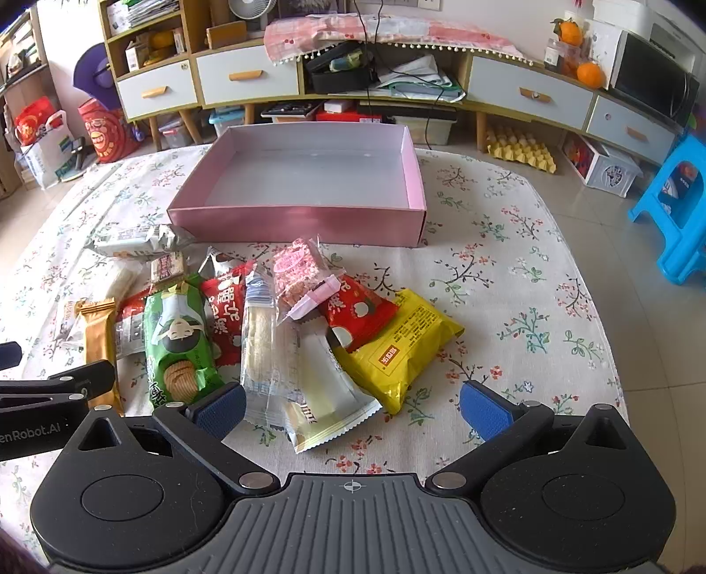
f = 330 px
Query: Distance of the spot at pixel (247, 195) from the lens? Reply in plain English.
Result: Roughly 0.360 m.
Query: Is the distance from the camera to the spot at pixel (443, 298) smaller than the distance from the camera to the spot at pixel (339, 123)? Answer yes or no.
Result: yes
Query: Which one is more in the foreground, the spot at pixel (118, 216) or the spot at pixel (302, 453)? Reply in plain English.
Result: The spot at pixel (302, 453), it seems.
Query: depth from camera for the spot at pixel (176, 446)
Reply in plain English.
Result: That's 0.068 m.
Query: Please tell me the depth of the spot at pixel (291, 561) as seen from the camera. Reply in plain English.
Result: About 0.037 m from the camera.
